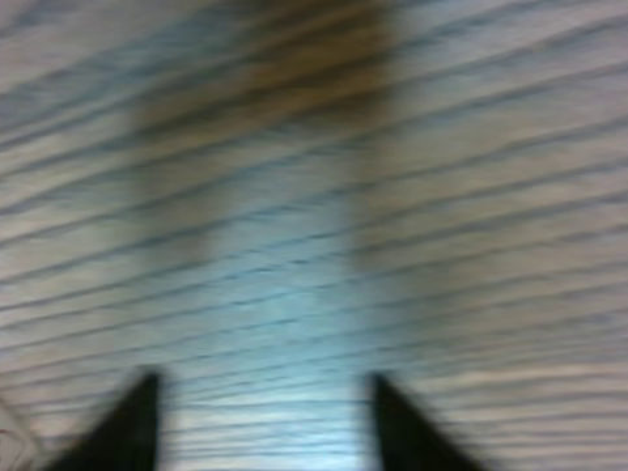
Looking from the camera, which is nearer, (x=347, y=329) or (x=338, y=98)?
(x=338, y=98)

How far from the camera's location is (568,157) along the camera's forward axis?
10.1 centimetres

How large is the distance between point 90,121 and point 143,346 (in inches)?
2.62

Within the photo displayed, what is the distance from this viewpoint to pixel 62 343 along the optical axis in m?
0.120

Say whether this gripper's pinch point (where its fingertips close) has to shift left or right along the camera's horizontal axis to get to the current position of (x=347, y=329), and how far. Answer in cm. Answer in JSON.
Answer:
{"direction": "right", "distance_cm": 1.8}

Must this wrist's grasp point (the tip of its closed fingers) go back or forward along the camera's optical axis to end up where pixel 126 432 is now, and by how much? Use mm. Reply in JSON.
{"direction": "back", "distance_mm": 25}

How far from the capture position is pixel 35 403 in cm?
13.2

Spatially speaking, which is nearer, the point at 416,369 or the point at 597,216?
the point at 597,216

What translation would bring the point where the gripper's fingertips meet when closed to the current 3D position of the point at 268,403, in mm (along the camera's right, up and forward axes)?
(-6, -20, 42)

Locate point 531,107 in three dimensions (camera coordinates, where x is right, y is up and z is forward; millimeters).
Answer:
(47, 28, 96)

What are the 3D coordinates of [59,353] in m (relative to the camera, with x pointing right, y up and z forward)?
(-0.077, -0.036, 0.122)

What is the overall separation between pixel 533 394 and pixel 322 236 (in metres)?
0.088

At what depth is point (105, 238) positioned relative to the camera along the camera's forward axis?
105 mm

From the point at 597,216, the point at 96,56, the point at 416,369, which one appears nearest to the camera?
the point at 96,56

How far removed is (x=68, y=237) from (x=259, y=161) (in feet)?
0.177

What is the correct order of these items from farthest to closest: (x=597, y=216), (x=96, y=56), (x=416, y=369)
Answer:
1. (x=416, y=369)
2. (x=597, y=216)
3. (x=96, y=56)

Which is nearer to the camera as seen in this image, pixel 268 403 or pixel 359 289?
pixel 359 289

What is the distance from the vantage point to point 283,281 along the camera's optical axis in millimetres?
114

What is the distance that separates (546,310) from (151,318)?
11.1 centimetres

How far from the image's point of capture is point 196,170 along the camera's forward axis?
0.098 meters

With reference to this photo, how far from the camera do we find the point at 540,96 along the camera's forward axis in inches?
3.72

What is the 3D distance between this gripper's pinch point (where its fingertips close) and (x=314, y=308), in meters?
0.029

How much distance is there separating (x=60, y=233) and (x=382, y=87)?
0.282 feet

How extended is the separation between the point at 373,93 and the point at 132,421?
8.0 centimetres

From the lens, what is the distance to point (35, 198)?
0.098 meters

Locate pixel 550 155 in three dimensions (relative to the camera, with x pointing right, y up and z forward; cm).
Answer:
(5.3, 1.8, 10.1)

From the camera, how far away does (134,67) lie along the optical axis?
0.086 m
